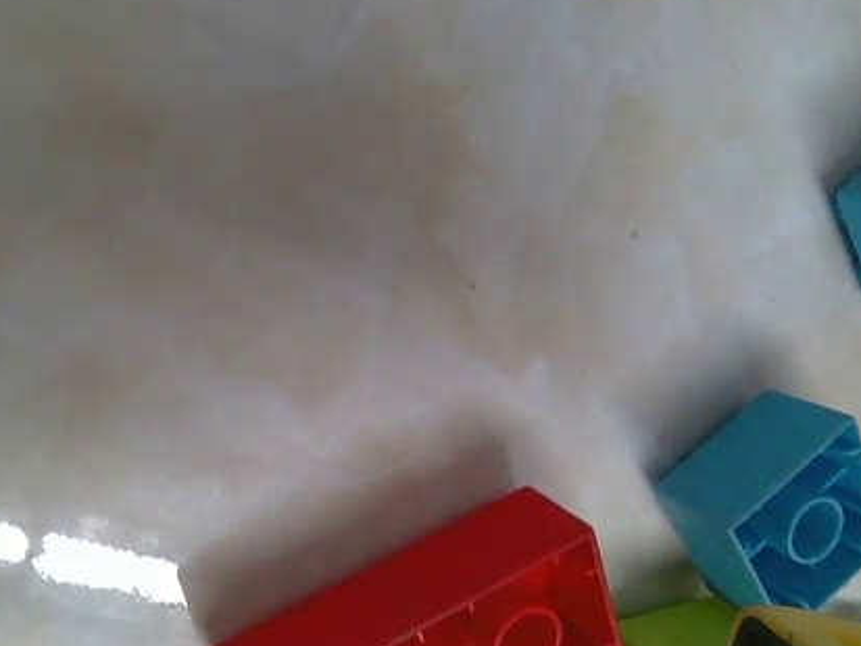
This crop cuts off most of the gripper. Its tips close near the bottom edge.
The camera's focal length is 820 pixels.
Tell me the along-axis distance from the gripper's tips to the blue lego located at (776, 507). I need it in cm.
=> 5.3 cm.
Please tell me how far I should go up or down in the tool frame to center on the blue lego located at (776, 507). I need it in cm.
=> Down 2.1 cm.
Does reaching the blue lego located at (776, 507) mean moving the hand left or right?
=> Right.
